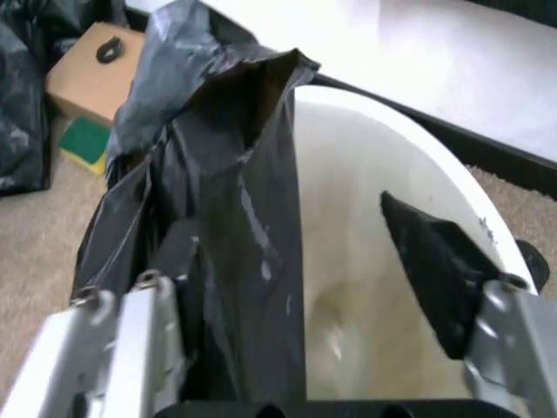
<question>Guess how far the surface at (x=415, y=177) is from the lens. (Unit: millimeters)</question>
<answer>210 mm.</answer>
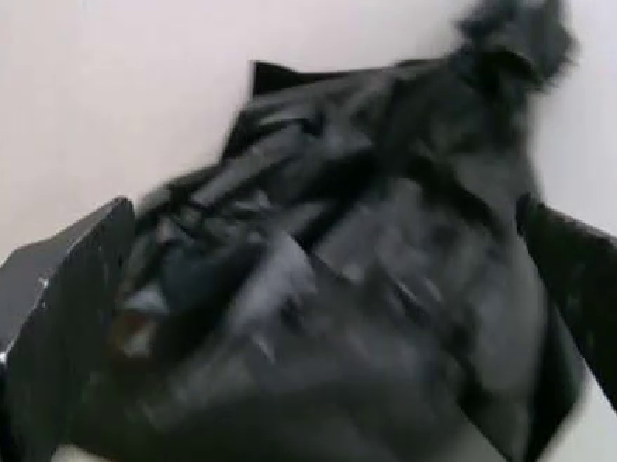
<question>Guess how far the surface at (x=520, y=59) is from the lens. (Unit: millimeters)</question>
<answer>304 mm.</answer>
